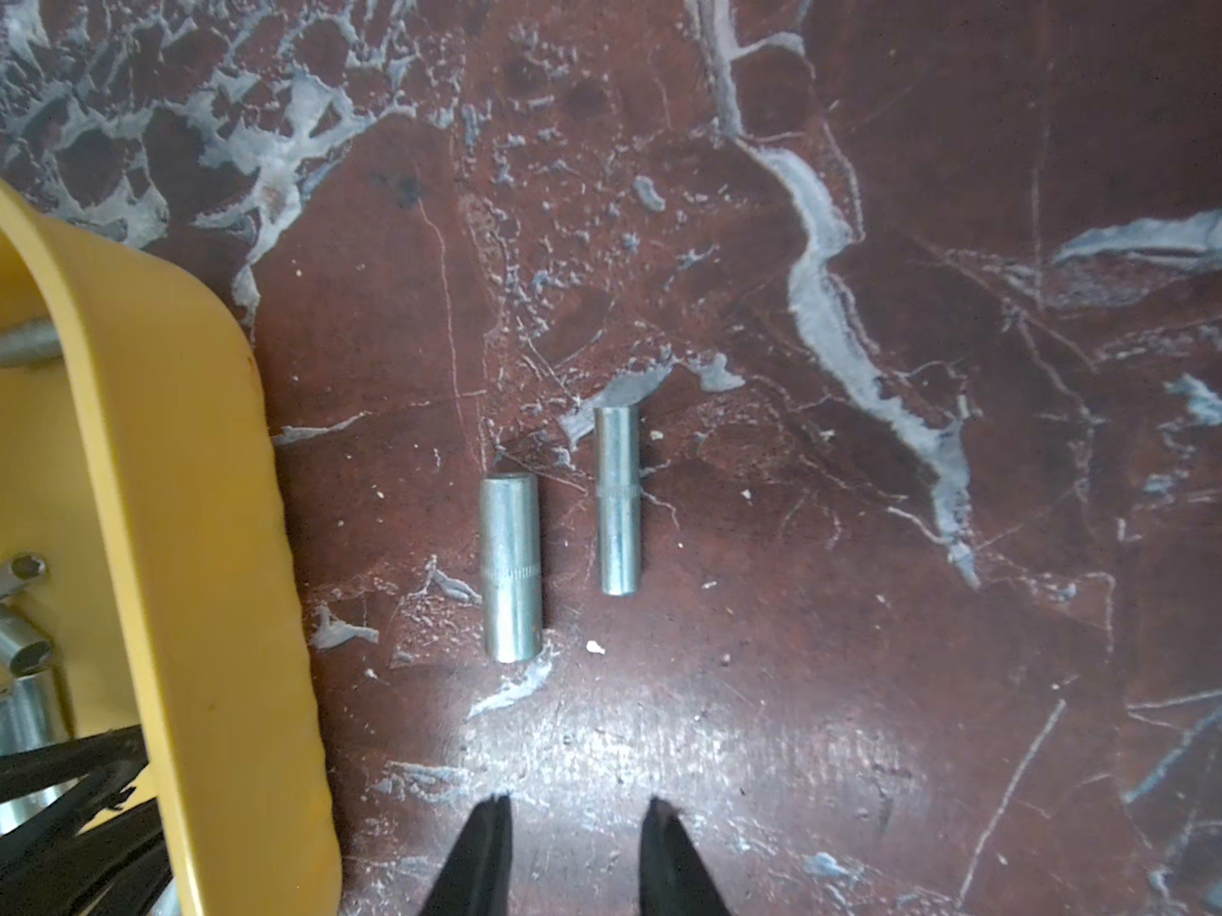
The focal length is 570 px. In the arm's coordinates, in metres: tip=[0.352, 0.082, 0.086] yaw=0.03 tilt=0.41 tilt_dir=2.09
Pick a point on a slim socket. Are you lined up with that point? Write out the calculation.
Slim socket: pixel (511, 547)
Spot straight below the gripper: (625, 661)
Offset right in the picture: about -0.030 m
Offset up in the picture: about 0.033 m
Picture right, in the arm's axes = (cos(yaw), sin(yaw)) = (cos(0.03), sin(0.03)) = (1.000, 0.030)
Picture up, in the arm's axes = (-sin(yaw), cos(yaw)) = (-0.030, 1.000)
Move = offset right * picture right + offset up * picture up = -0.030 * (1.000, 0.030) + 0.033 * (-0.030, 1.000) = (-0.031, 0.032) m
Target = tip + move = (0.352, 0.082) + (-0.031, 0.032) = (0.321, 0.114) m
Distance to move = sqrt((-0.031)^2 + 0.032^2) = 0.045 m
Lined up (within 0.02 m)? 0.045 >= 0.02, so no
